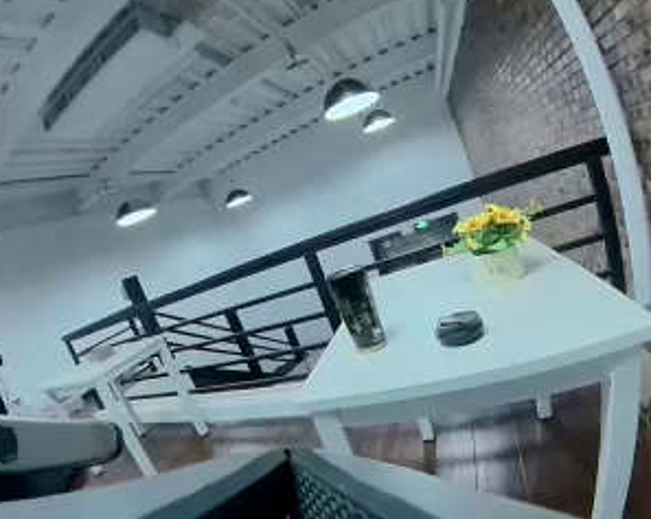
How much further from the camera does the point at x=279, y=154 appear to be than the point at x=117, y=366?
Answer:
464 cm
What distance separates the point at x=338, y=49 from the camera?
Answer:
368 cm
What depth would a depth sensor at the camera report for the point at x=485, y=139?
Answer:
375 cm
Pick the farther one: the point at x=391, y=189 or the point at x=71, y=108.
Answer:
the point at x=391, y=189
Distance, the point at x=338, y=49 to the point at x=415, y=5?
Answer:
101 cm
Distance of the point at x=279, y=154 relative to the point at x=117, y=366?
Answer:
532 cm
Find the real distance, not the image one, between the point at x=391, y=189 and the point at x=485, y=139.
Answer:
225 cm
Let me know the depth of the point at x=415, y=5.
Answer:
313 cm
